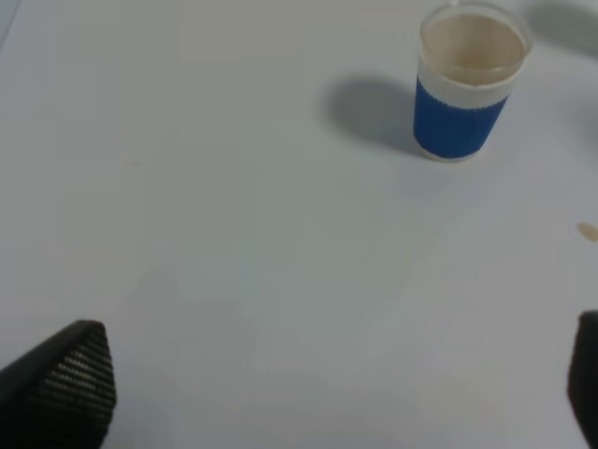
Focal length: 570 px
Of the pair the surface at <408, 25> and the surface at <233, 159>, the one farther out is the surface at <408, 25>.
The distance from the surface at <408, 25> to the surface at <157, 383> is 38 cm.
The distance from the camera to the surface at <157, 383> is 33 cm.
Relative to the camera, the surface at <349, 125> sits at a depth of 46 cm.
From where the picture was taken, the surface at <555, 196> is about 41 cm away.
The camera's distance to the surface at <555, 157> comes out to 43 cm.
